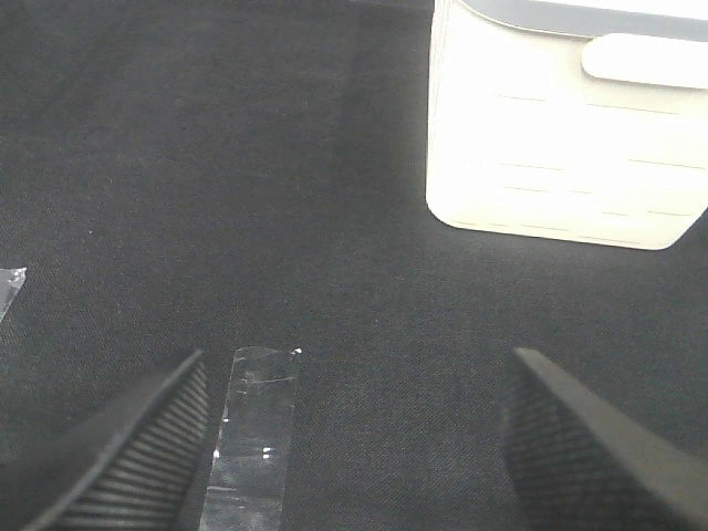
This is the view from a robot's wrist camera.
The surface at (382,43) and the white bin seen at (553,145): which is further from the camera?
the surface at (382,43)
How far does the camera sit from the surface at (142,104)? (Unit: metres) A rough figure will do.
0.54 metres
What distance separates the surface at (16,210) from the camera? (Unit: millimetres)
446 millimetres
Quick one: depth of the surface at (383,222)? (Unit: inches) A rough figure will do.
18 inches
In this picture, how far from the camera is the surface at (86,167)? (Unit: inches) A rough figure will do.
19 inches
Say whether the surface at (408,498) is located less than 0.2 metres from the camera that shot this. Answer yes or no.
no
